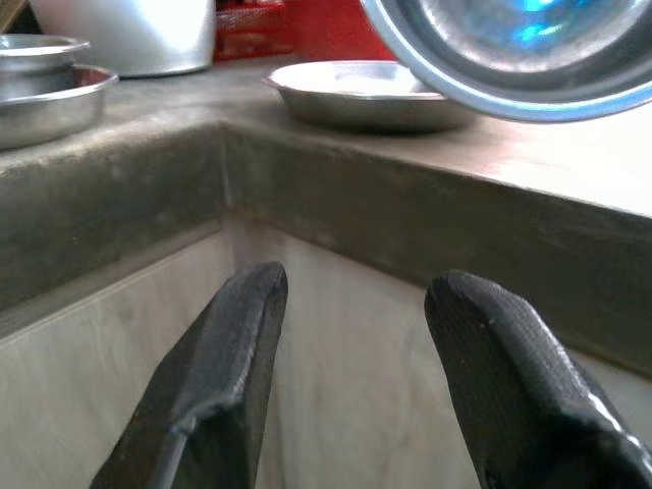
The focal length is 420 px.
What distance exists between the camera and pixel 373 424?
1.312ft

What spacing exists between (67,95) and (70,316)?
0.143 metres

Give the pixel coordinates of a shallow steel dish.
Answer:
(357, 93)

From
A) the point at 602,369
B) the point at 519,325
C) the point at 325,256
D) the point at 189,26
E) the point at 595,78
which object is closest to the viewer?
the point at 519,325

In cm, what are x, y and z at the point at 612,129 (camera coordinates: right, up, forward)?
(21.3, 8.5, 30.8)

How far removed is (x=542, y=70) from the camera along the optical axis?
197 mm

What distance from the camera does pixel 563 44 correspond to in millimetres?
193

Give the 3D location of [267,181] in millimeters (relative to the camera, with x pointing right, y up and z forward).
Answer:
(-46, 47, 313)

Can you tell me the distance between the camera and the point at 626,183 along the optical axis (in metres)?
0.205

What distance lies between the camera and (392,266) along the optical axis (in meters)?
0.272

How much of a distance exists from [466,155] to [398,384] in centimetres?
20.4

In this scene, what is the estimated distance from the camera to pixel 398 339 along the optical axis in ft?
1.072

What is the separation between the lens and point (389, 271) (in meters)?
0.279

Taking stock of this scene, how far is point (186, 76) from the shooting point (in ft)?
1.738

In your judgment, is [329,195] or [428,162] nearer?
[428,162]

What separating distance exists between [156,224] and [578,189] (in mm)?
271

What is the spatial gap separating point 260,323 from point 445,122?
0.256m
